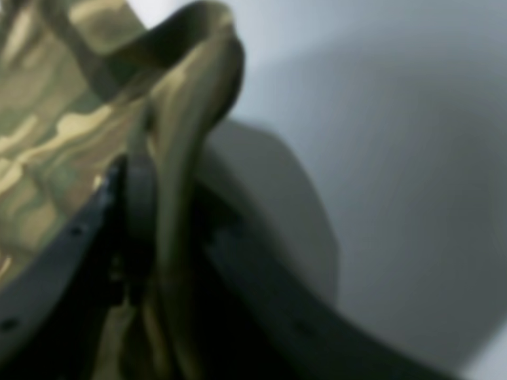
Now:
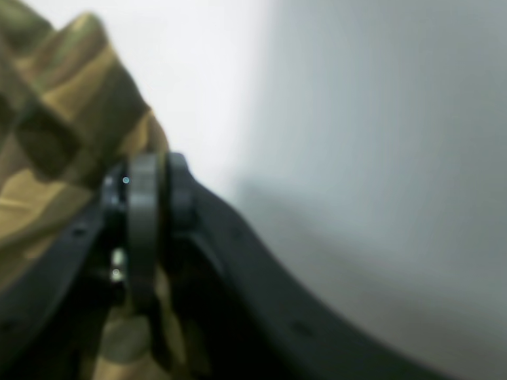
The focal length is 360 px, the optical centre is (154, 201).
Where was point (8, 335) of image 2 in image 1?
on the gripper
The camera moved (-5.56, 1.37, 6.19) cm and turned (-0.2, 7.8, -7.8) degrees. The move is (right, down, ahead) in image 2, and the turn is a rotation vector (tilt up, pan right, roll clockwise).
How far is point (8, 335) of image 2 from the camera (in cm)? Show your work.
Match in image 1: it moves with the camera, so can't triangulate
Depth ≈ 5.6 cm
